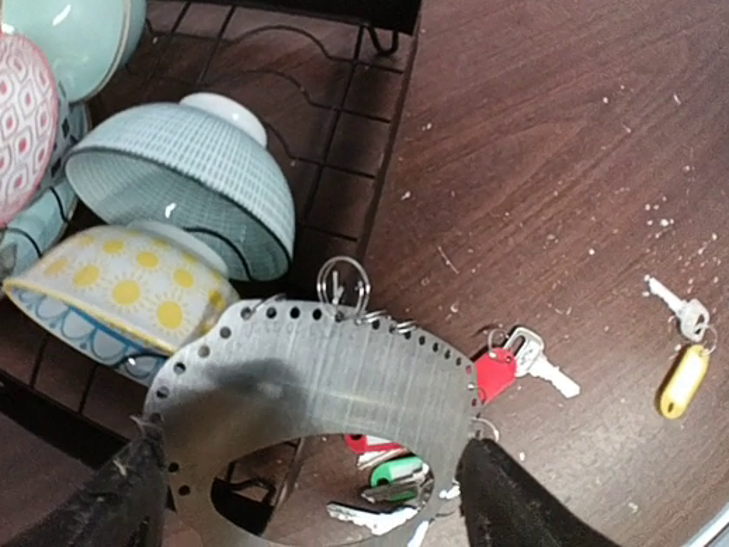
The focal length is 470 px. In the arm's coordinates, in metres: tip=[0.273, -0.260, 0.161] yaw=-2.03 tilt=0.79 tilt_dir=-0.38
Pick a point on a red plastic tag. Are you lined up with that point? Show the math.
Red plastic tag: at (493, 373)
Where the gripper would land if it went straight down: (332, 434)
Gap right in the picture ≈ 0.081 m
Gap up in the picture ≈ 0.022 m
Picture right, in the arm's axes = (cos(yaw), sin(yaw)) = (cos(-2.03), sin(-2.03)) = (-0.443, -0.896)
Picture up, in the arm's axes = (-sin(yaw), cos(yaw)) = (0.896, -0.443)
Move = gap right × picture right + gap up × picture up = 0.081 × (-0.443, -0.896) + 0.022 × (0.896, -0.443) = (-0.016, -0.082) m
Goal = tip + move = (0.273, -0.260) + (-0.016, -0.082) = (0.257, -0.342) m
Length of the move = √((-0.016)² + (-0.082)²) = 0.084 m
Lined up (within 0.02 m)? 0.084 ≥ 0.02, so no
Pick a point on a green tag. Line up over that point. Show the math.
Green tag: at (396, 473)
Where the gripper would land if it went straight down: (332, 434)
Gap right in the picture ≈ 0.029 m
Gap up in the picture ≈ -0.028 m
Picture right, in the arm's axes = (cos(yaw), sin(yaw)) = (cos(-2.03), sin(-2.03)) = (-0.443, -0.896)
Picture up, in the arm's axes = (-sin(yaw), cos(yaw)) = (0.896, -0.443)
Move = gap right × picture right + gap up × picture up = 0.029 × (-0.443, -0.896) + (-0.028) × (0.896, -0.443) = (-0.038, -0.014) m
Goal = tip + move = (0.273, -0.260) + (-0.038, -0.014) = (0.235, -0.274) m
Length of the move = √((-0.038)² + (-0.014)²) = 0.040 m
Lined up before moving (within 0.02 m)? 0.040 ≥ 0.02, so no
